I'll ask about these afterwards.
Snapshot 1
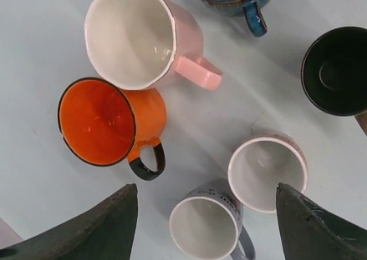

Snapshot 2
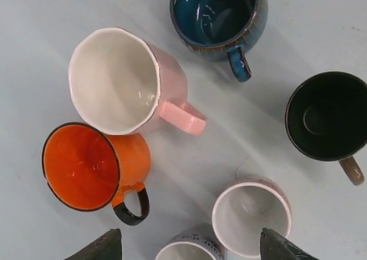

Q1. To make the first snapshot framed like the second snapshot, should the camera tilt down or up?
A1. Up

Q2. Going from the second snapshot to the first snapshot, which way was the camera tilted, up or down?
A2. Down

